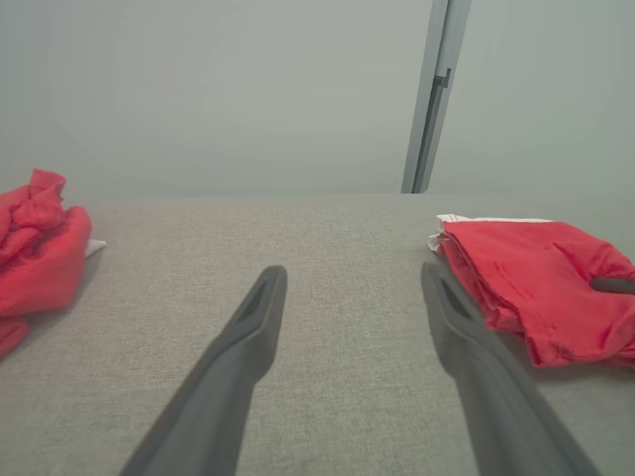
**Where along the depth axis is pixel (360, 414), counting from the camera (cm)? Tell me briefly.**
From the viewpoint of this photo, pixel (360, 414) is 18.3 cm away.

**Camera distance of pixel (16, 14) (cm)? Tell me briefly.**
Pixel (16, 14) lies at roughly 50.3 cm from the camera.

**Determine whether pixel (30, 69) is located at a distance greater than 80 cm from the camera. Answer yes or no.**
no

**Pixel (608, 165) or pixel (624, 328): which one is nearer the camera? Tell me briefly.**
Comparing pixel (608, 165) and pixel (624, 328), the smaller distance from the camera belongs to pixel (624, 328).

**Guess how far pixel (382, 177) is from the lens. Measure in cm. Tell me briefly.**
The camera sees pixel (382, 177) at a depth of 73.1 cm.

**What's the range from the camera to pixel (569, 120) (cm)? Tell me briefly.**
The depth of pixel (569, 120) is 69.0 cm.

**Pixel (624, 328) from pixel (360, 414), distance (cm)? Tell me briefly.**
From pixel (624, 328) to pixel (360, 414) it is 15.9 cm.

